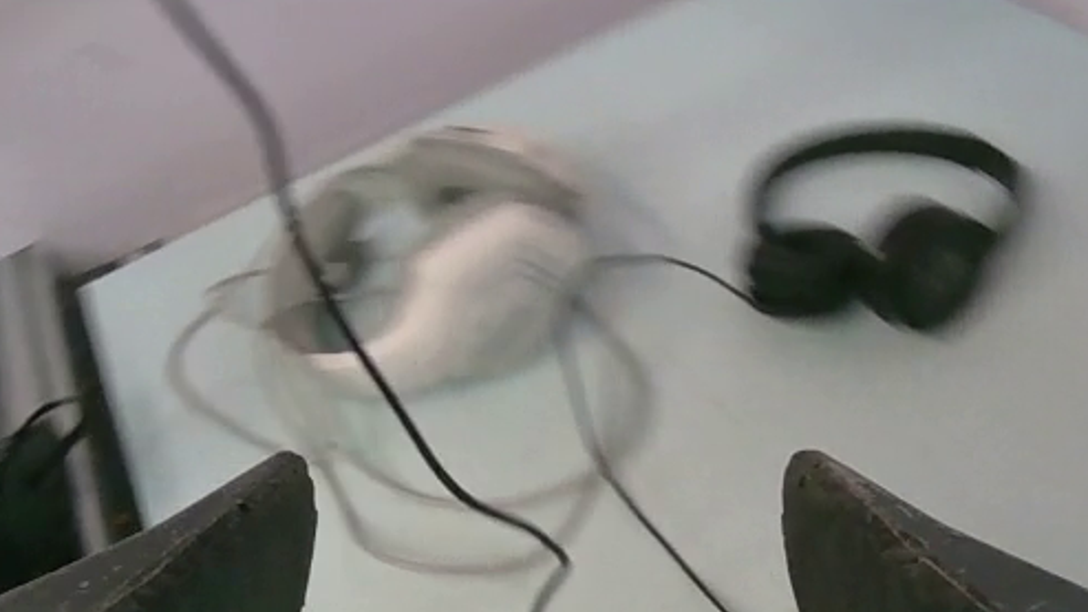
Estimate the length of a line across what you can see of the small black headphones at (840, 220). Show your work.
Physical size ≈ 15.0 cm
Edges: (750, 212), (1005, 235)
Size in the image = √((1005 − 750)² + (235 − 212)²) = 256 px
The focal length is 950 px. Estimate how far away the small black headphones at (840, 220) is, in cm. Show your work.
Distance from the camera = focal length × physical size ÷ size in the image = 950 × 15.0 ÷ 256 = 55.7 cm
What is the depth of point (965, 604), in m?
0.085
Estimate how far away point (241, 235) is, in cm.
70.9
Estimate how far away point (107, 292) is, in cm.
69.8
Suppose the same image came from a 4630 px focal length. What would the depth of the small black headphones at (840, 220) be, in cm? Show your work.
Distance from the camera = focal length × physical size ÷ size in the image = 4630 × 15.0 ÷ 256 = 271.3 cm
